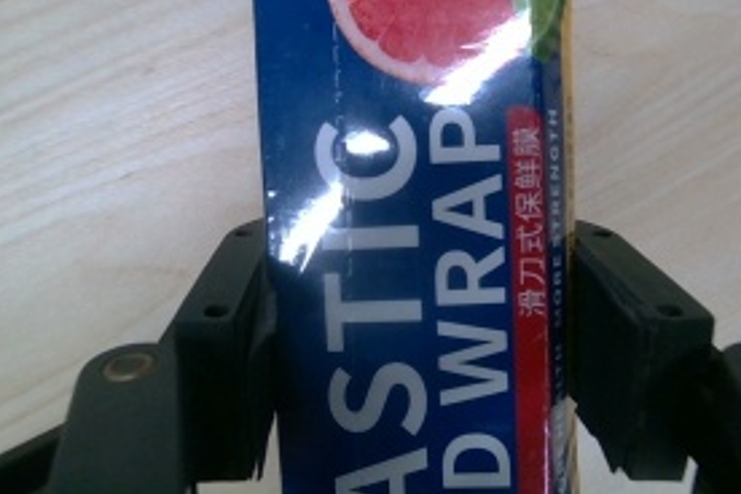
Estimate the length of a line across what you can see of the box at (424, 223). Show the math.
Real size: about 4.4 cm
Endpoints: (266, 226), (566, 222)
Apparent size = sqrt((566 - 266)^2 + (226 - 222)^2) = 300 px
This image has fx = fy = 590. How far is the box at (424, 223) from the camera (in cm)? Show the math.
Distance = focal length * real size / apparent size = 590 * 4.4 / 300 = 8.7 cm
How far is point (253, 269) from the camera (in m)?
0.08
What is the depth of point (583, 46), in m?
0.16
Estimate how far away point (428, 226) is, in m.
0.08
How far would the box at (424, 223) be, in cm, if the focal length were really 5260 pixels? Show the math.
Distance = focal length * real size / apparent size = 5260 * 4.4 / 300 = 77.1 cm
